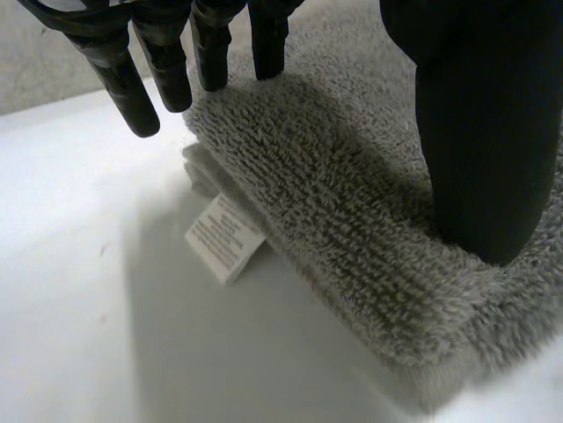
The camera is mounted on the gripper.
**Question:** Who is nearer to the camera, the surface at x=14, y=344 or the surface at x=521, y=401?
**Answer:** the surface at x=521, y=401

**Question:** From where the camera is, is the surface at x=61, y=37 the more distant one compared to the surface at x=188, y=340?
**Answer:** yes

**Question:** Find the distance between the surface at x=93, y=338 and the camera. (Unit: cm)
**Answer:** about 31 cm

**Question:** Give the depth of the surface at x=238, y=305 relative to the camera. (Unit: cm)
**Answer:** about 33 cm

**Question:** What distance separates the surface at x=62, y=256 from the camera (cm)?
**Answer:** about 36 cm

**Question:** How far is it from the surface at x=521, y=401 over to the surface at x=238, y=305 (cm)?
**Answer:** about 24 cm

